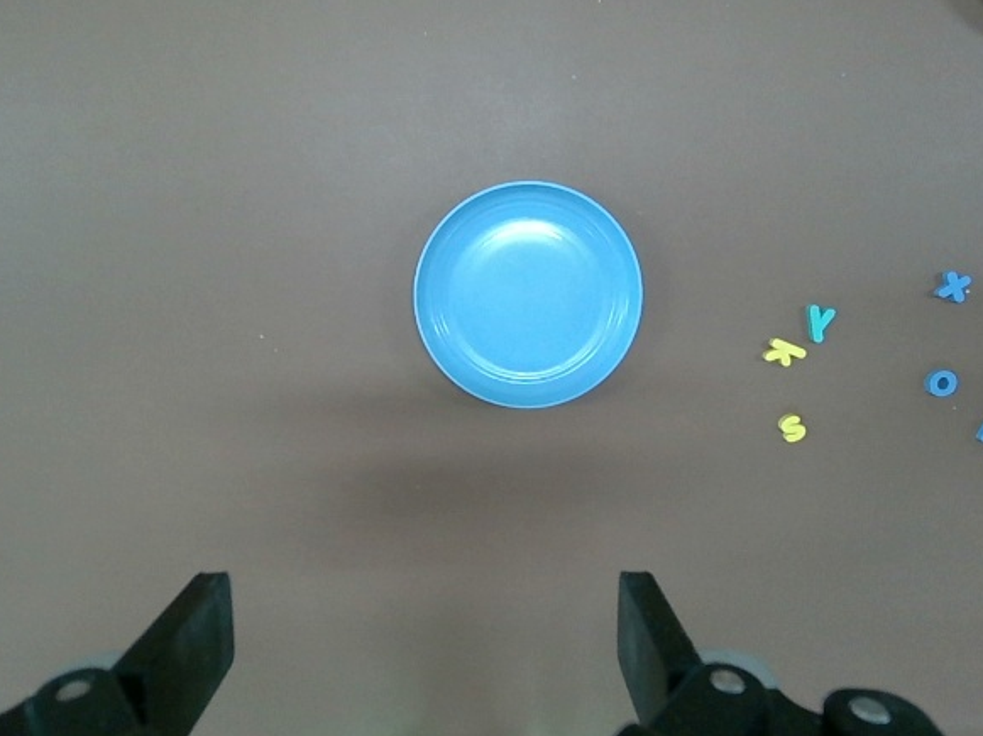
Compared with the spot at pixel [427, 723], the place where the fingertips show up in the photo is higher.
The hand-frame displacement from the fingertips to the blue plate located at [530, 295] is 64mm to the right, 64mm up and 428mm forward.
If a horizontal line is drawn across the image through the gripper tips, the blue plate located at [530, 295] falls above it.
